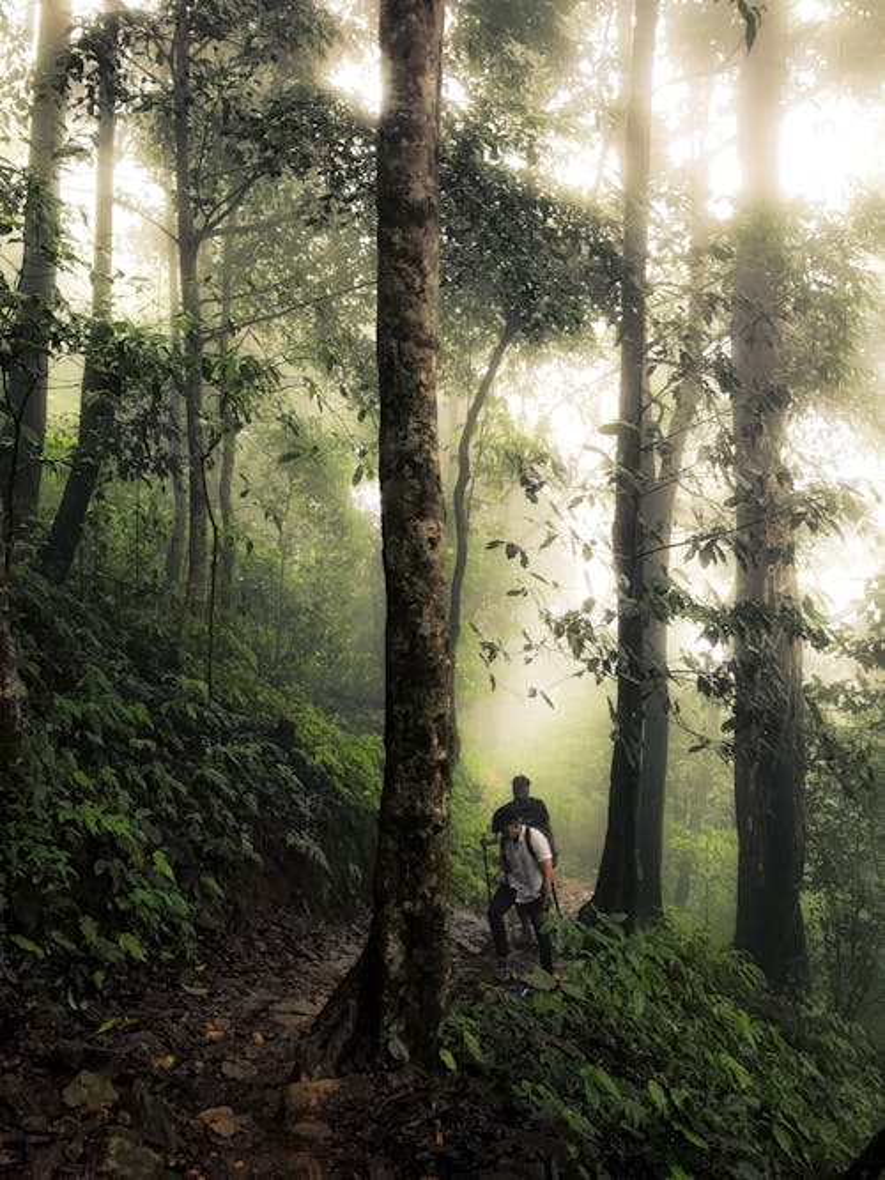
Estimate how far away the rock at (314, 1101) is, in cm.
401.6
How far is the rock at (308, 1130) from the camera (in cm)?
382.7
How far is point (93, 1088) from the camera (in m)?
3.759
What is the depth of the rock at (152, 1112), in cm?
373.6
